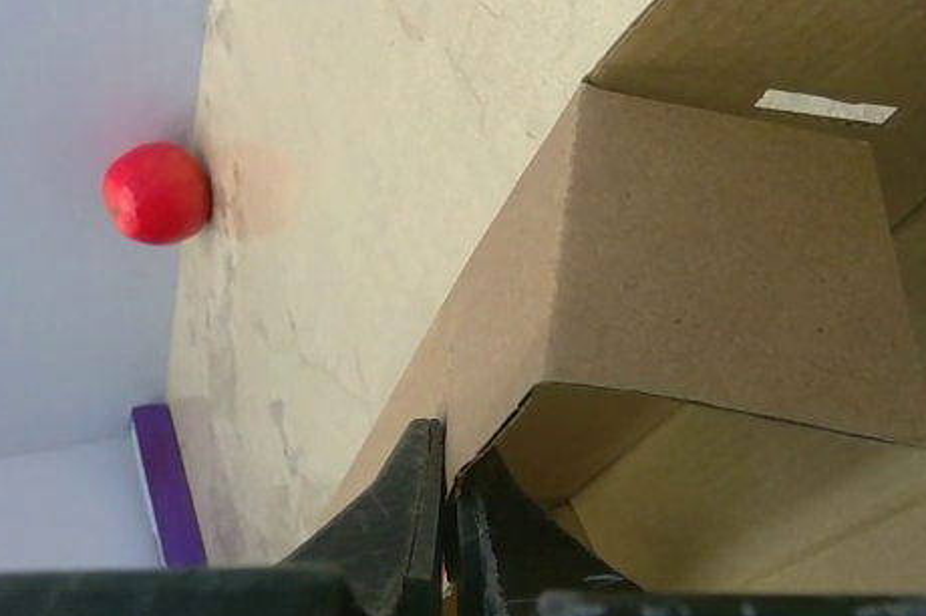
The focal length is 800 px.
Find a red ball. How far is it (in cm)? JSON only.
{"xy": [158, 184], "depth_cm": 57.9}
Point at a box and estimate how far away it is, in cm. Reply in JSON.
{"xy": [761, 325], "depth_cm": 9.8}
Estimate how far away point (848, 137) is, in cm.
11.9
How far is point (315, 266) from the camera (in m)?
0.45
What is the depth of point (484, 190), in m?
0.30
